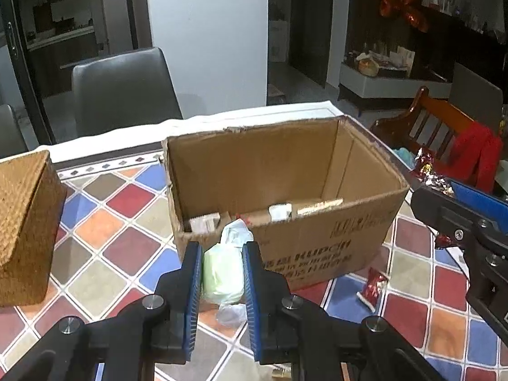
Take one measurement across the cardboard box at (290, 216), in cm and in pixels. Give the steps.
Real span ≈ 19.8 cm
Endpoints: (279, 123), (299, 287)
Span in pixels = √((299 - 279)² + (287 - 123)²) = 165 px
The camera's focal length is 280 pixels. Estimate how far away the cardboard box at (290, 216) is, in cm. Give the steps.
Distance = focal length × real span / span in pixels = 280 × 19.8 / 165 = 33.6 cm
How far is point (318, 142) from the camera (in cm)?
35.5
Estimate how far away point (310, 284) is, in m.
0.311
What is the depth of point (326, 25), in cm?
239.9
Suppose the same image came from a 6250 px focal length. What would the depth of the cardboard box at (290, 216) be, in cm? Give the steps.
Distance = focal length × real span / span in pixels = 6250 × 19.8 / 165 = 750.0 cm
